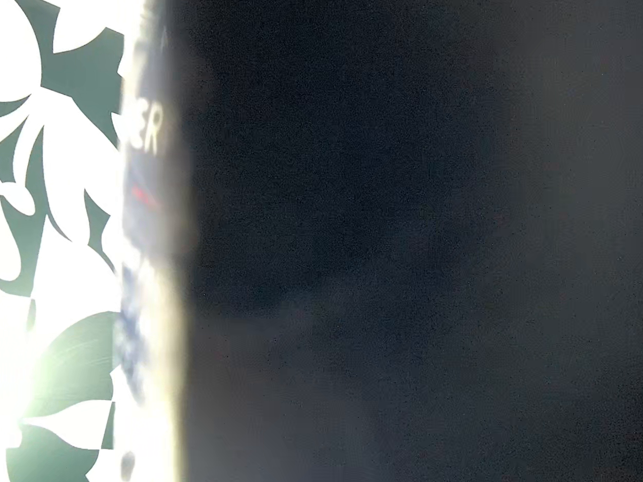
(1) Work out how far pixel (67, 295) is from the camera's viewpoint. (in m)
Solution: 0.558 metres
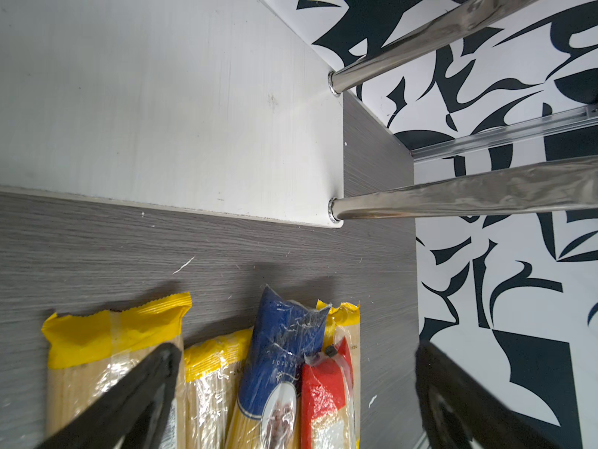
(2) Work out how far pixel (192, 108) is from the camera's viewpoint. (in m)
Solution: 0.180 metres
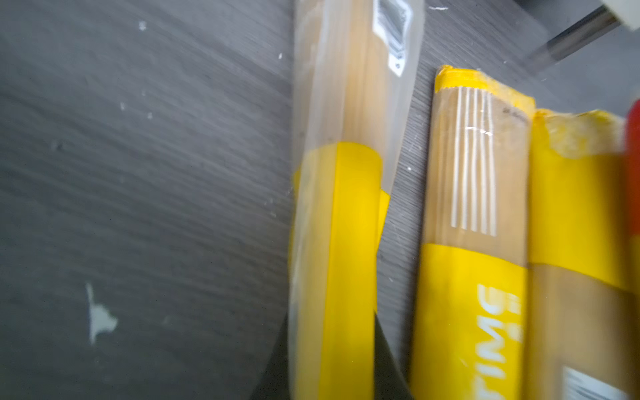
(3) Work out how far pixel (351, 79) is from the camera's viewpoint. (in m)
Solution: 0.092 metres
